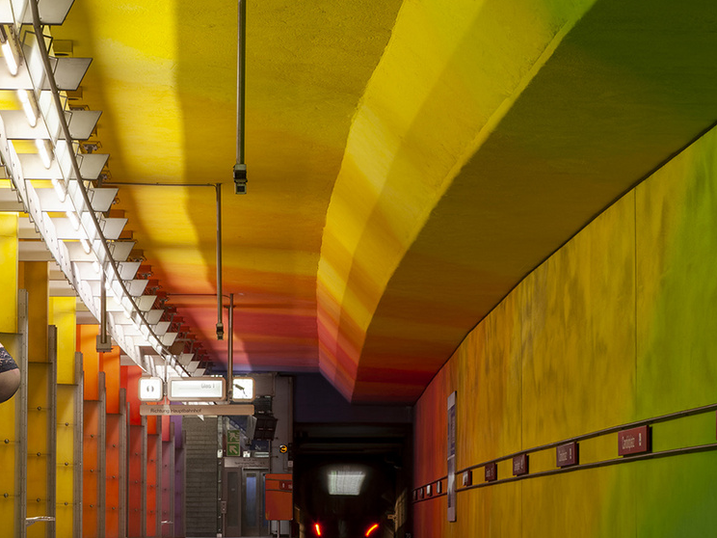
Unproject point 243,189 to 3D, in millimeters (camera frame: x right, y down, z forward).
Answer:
(-923, -639, 12597)

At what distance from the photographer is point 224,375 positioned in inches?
1559

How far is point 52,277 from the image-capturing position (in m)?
24.7

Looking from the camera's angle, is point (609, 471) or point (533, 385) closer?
point (609, 471)

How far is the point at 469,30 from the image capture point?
962 cm

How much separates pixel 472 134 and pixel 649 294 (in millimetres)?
1774

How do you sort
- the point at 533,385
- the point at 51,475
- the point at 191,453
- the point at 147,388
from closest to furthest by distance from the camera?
the point at 533,385 < the point at 51,475 < the point at 147,388 < the point at 191,453

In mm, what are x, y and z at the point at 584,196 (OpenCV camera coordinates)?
(1748, -563, 11997)

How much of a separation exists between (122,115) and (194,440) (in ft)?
151

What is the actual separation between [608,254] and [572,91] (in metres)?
3.79

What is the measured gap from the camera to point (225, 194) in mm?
19396

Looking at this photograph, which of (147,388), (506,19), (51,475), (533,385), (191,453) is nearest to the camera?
(506,19)

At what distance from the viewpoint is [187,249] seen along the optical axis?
77.0 ft

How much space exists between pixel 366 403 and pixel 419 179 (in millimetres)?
23139

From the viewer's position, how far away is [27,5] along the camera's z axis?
33.2ft

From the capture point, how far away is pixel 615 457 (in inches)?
470

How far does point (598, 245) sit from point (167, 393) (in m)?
22.0

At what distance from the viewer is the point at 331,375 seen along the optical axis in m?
34.1

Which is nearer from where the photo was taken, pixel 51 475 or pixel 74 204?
pixel 74 204

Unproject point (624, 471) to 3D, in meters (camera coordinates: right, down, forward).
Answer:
(2.01, 1.53, 11.70)

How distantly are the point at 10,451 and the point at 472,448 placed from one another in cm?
621

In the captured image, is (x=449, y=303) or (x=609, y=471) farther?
(x=449, y=303)

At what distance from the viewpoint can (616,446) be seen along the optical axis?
11971 millimetres
